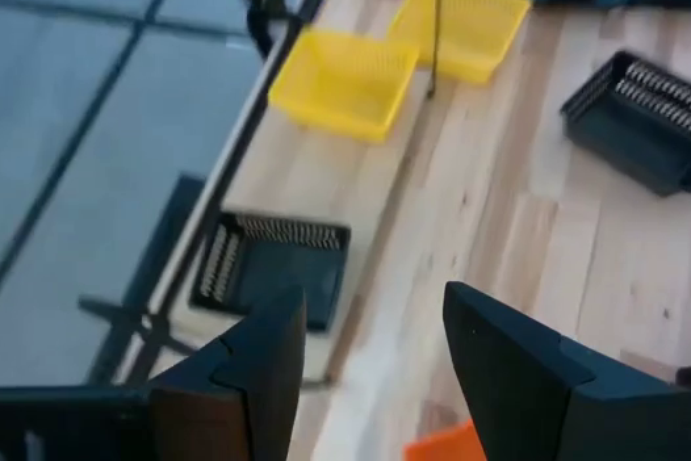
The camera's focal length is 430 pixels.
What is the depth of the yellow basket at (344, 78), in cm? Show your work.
Real size: about 11.7 cm
Opposite edges: (329, 129), (354, 35)
Size in pixels = sqrt((354 - 329)^2 + (129 - 35)^2) = 97 px
Depth = focal length * real size / size in pixels = 430 * 11.7 / 97 = 51.9 cm
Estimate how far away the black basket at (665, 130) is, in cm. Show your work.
Real size: about 11.9 cm
Opposite edges: (624, 173), (680, 81)
Size in pixels = sqrt((680 - 624)^2 + (173 - 81)^2) = 108 px
Depth = focal length * real size / size in pixels = 430 * 11.9 / 108 = 47.4 cm
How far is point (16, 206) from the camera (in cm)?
182.3
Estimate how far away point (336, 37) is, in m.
0.521
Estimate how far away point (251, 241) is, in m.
0.511
